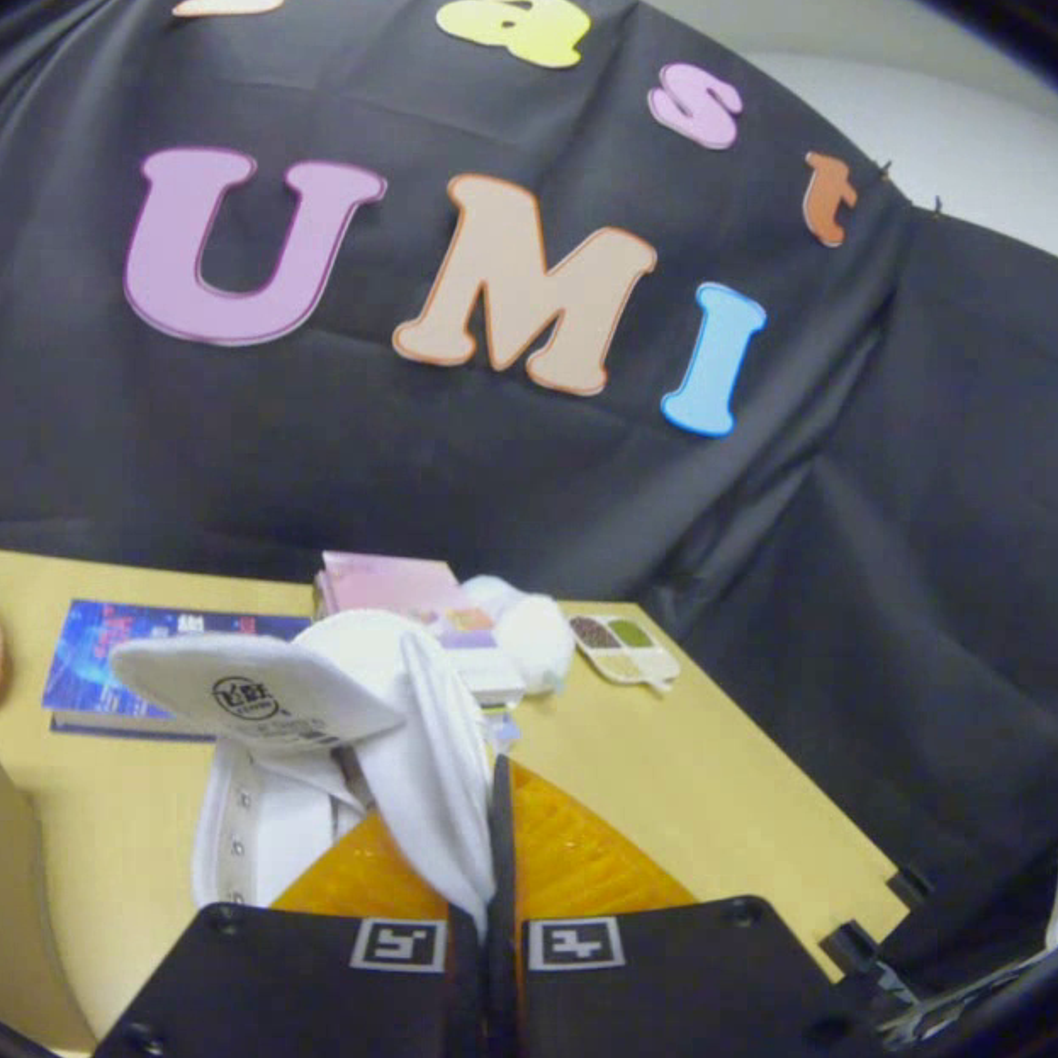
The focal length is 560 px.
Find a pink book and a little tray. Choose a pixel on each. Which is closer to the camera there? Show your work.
Pink book: at (389, 583), depth ≈ 61.1 cm
Little tray: at (629, 649), depth ≈ 78.6 cm
Compare the depths: 61.1 < 78.6
Answer: pink book
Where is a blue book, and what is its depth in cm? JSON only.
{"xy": [87, 664], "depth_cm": 39.7}
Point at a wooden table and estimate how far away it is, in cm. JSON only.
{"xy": [731, 807], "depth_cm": 52.6}
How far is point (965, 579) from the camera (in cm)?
79.7
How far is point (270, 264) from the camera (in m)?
0.573
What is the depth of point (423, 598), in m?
0.605
